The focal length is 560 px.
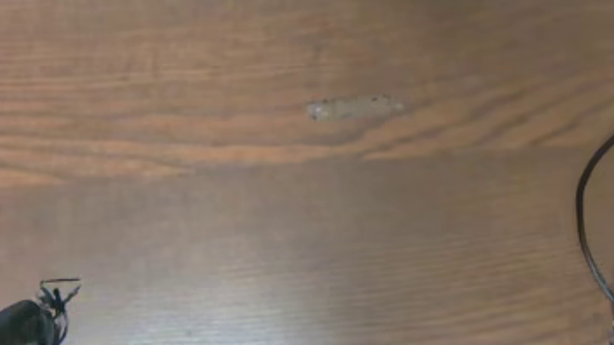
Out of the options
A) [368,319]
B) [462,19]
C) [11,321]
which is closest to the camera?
[11,321]

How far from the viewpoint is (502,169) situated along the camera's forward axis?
472 mm

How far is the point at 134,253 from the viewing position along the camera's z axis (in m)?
0.47

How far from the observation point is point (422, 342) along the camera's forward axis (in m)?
0.46

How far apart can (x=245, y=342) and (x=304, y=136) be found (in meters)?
0.17

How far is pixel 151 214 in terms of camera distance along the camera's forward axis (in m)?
0.47

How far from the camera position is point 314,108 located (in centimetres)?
48.0

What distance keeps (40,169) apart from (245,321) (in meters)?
0.21

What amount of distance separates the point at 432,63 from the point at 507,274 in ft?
0.62

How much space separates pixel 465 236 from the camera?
46.6 cm

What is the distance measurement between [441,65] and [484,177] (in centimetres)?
10.4

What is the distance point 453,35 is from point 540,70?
0.268 feet

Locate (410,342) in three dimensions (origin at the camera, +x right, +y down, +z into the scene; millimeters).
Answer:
(84, 137, 456)

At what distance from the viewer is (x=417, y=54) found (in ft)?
1.59

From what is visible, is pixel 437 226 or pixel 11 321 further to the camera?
pixel 437 226

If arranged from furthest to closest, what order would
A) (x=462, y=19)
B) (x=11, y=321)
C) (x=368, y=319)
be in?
(x=462, y=19) → (x=368, y=319) → (x=11, y=321)

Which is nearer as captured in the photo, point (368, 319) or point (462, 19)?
point (368, 319)

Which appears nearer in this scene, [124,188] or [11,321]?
[11,321]

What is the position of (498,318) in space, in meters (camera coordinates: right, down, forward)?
(0.157, 0.119, 0.457)

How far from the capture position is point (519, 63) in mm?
484

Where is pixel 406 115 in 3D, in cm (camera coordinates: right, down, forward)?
(8.6, -4.9, 47.8)

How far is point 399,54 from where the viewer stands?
485 mm

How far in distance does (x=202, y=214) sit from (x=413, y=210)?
0.575ft
